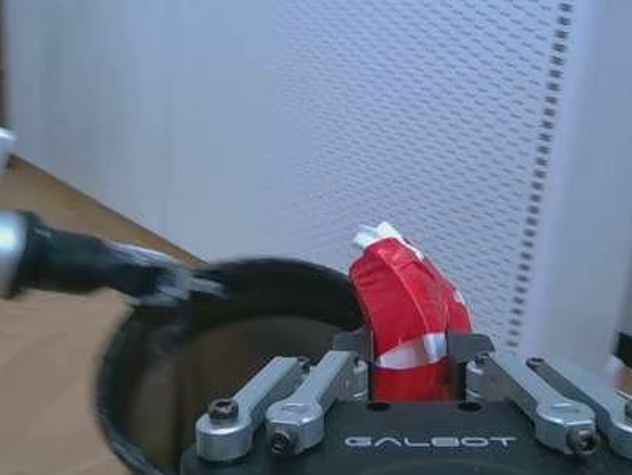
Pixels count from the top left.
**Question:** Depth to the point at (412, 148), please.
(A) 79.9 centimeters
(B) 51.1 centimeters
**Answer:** A

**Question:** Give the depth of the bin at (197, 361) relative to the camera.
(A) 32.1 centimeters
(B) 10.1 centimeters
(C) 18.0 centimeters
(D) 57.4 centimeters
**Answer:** D

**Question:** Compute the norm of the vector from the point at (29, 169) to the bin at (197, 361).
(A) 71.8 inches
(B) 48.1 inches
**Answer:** A

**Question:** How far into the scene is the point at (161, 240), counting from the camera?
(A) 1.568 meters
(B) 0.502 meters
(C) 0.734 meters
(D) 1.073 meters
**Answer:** A

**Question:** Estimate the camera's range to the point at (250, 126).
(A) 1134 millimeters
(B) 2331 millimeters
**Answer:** A

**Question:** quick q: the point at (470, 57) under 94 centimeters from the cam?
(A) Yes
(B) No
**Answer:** A

